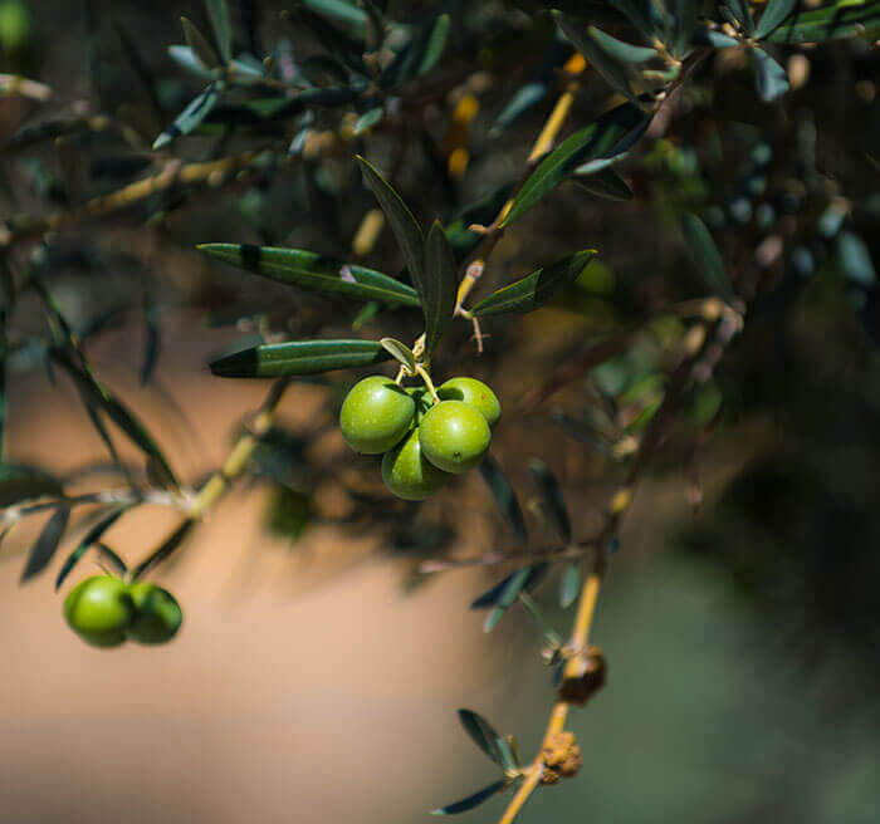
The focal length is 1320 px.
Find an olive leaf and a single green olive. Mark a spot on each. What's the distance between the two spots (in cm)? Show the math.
Olive leaf: at (312, 271), depth ≈ 33.6 cm
Single green olive: at (376, 415), depth ≈ 30.8 cm
Difference in the image plane ≈ 4.1 cm
Depth difference = 33.6 − 30.8 = 2.8 cm
Total distance = √(difference in the image plane² + depth difference²) = √(4.1² + 2.8²) = 5.0 cm
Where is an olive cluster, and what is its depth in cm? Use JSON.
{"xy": [420, 430], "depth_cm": 31.3}
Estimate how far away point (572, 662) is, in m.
0.387
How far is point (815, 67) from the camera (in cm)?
47.0
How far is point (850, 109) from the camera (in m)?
0.444
